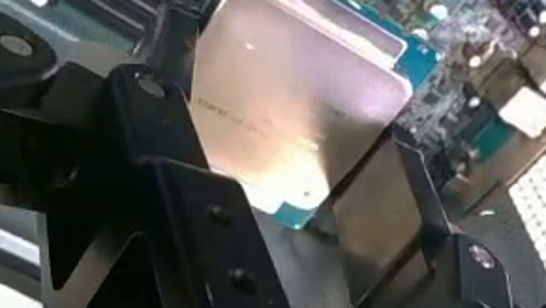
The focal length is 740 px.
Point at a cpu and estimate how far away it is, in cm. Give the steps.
Position in the image: (286, 107)
Edges: (201, 36), (371, 144)
Apparent span = sqrt((371 - 201)^2 + (144 - 36)^2) = 201 px
Real span ≈ 4.0 cm
Depth = focal length * real span / apparent span = 740 * 4.0 / 201 = 14.7 cm
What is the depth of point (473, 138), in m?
0.369
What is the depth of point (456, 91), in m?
0.358
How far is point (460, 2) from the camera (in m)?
0.333
